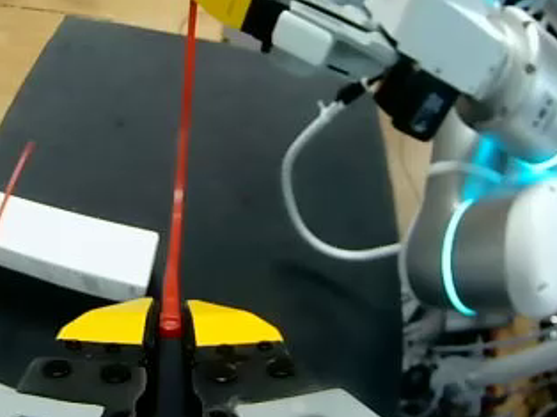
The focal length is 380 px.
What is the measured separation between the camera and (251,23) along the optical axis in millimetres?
190

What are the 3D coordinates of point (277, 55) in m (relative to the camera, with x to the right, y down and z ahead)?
(0.002, -0.085, 0.201)

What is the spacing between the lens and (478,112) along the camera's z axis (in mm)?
239

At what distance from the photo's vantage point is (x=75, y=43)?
0.589 meters

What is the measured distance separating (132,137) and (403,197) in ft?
5.083

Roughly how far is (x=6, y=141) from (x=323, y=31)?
0.522 m

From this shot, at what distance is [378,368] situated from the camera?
20.54 inches

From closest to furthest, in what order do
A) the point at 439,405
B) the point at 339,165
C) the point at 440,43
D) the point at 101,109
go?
1. the point at 440,43
2. the point at 101,109
3. the point at 339,165
4. the point at 439,405

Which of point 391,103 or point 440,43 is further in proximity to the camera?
point 391,103

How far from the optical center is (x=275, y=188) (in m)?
0.595

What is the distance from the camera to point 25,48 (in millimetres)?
1426

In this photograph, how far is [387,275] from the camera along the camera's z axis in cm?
59.7

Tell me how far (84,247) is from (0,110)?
1.402m

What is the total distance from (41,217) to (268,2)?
317 millimetres

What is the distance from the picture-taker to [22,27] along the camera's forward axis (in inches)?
58.15

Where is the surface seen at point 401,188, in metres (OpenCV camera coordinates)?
(0.632, -0.076, 1.849)

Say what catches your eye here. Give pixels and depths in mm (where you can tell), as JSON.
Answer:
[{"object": "white block", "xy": [45, 236], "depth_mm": 333}, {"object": "red tape", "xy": [183, 148]}]

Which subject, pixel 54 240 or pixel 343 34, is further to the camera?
pixel 54 240
